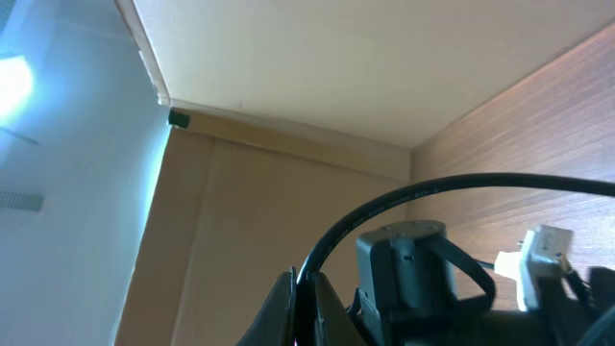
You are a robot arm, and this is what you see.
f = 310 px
Depth estimate for the spot at pixel column 262, row 310, please. Give it in centimetres. Answer: About 6.8 centimeters.
is the camera less than 200 centimeters away from the spot at pixel column 417, row 156
Answer yes or no. Answer: Yes
What distance is the spot at pixel column 415, row 144 from the camera at, in centimetres? Answer: Close to 96.7 centimeters.
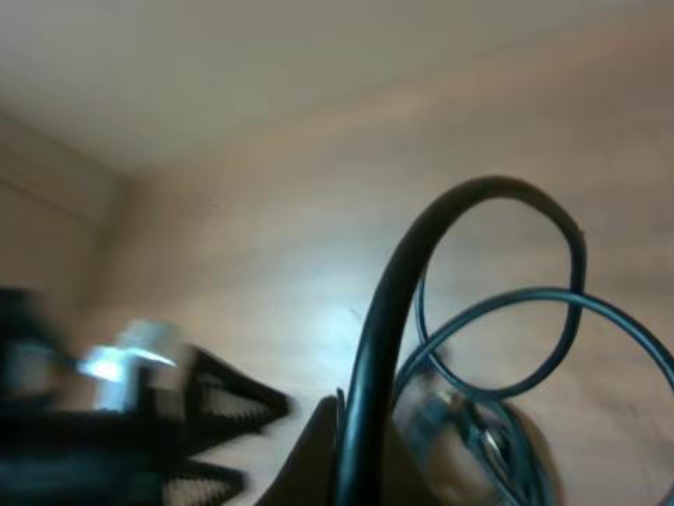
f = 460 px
Depth estimate for the spot at pixel column 671, row 172, please. Give it in centimetres. Answer: About 35.9 centimeters.
is the camera less than 200 centimeters away from the spot at pixel column 167, row 167
Answer yes or no. Answer: Yes
What distance is the spot at pixel column 288, row 270 from the camera at, in centimetres? Answer: Close to 57.2 centimeters.
